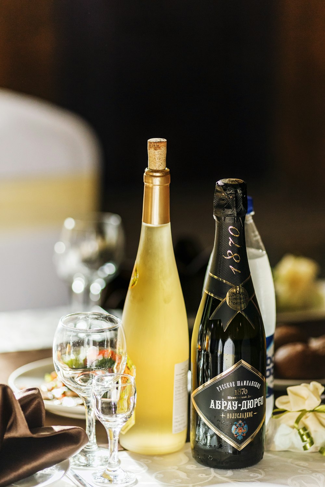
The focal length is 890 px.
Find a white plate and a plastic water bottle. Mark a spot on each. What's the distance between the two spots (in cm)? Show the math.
White plate: at (36, 380), depth ~ 116.5 cm
Plastic water bottle: at (262, 295), depth ~ 107.6 cm
Offset in the image plane ~ 30.9 cm
Depth offset = 116.5 - 107.6 = 8.9 cm
Total distance = sqrt(offset in the image plane**2 + depth offset**2) = sqrt(30.9**2 + 8.9**2) = 32.2 cm
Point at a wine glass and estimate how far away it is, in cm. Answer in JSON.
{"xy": [86, 362], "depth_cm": 94.5}
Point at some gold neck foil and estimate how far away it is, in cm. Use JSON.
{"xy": [156, 196], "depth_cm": 97.4}
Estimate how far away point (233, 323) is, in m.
0.978
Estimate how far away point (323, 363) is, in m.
1.178
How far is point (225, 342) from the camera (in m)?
0.971
